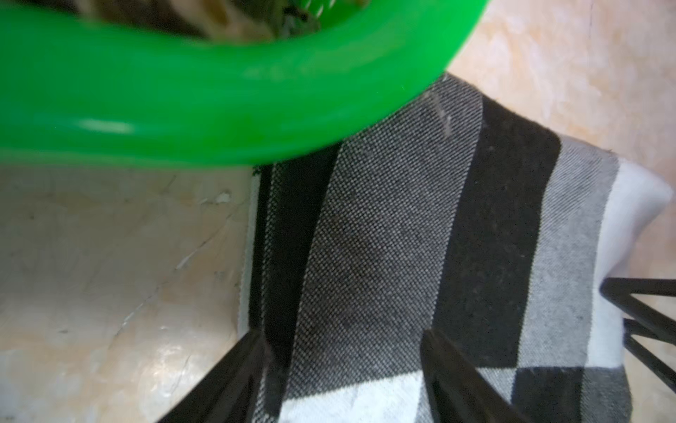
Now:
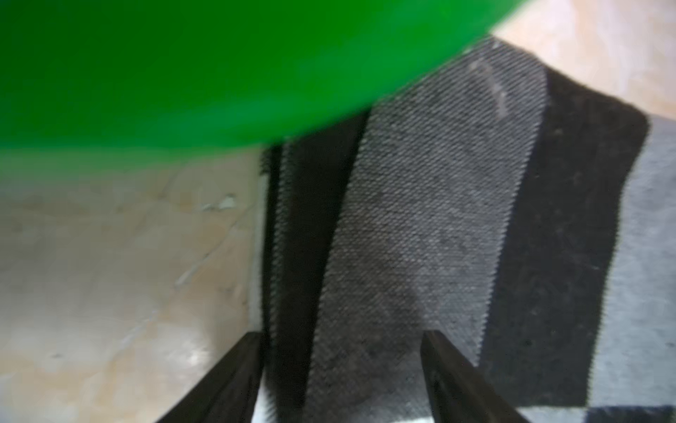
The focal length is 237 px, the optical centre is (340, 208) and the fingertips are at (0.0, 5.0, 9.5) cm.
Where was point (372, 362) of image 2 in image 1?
[346, 332]
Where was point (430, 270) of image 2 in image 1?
[393, 256]
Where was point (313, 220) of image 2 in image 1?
[298, 213]
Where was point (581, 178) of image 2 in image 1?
[510, 185]
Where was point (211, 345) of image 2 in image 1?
[206, 322]
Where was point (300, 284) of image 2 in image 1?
[286, 265]
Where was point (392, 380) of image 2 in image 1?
[362, 346]
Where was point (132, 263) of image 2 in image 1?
[136, 249]
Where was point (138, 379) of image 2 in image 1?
[139, 353]
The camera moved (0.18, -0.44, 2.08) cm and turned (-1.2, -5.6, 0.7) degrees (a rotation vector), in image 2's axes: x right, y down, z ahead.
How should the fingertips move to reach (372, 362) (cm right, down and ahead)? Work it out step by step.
Same point in image 1: (346, 332)
Lens distortion: small
Without the rotation = (346, 332) rotated by (1.2, 5.6, -0.7) degrees = (371, 326)
Disparity in y = 326 - 362 = -36 px
Pixels from centre = 326 - 208 = 118 px
Depth = (focal length * move down - pixels from centre * move ahead) / disparity = (237 * (-0.44) - 118 * 2.08) / (-36) = (-104.28 - 245.44) / (-36) = -349.72 / (-36) = 9.7 cm
Right of the camera: about 1.3 cm
Down from the camera: about 5.9 cm
Offset = (right, down, depth) - fingertips = (1.3, 5.9, 9.7) - (0.0, 5.0, 9.5) = (1.3, 0.9, 0.2) cm
Between the fingers? yes
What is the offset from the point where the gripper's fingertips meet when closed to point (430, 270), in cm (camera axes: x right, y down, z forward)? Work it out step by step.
Same point in image 1: (393, 256)
Lens distortion: small
Without the rotation = (393, 256) rotated by (1.2, 5.6, -0.7) degrees = (418, 251)
Disparity in y = 251 - 270 = -19 px
Pixels from centre = 251 - 208 = 43 px
Depth = (focal length * move down - pixels from centre * move ahead) / disparity = (237 * (-0.44) - 43 * 2.08) / (-19) = (-104.28 - 89.44) / (-19) = -193.72 / (-19) = 10.2 cm
Right of the camera: about 3.9 cm
Down from the camera: about 2.5 cm
Offset = (right, down, depth) - fingertips = (3.9, 2.5, 10.2) - (0.0, 5.0, 9.5) = (3.9, -2.5, 0.7) cm
Between the fingers? no
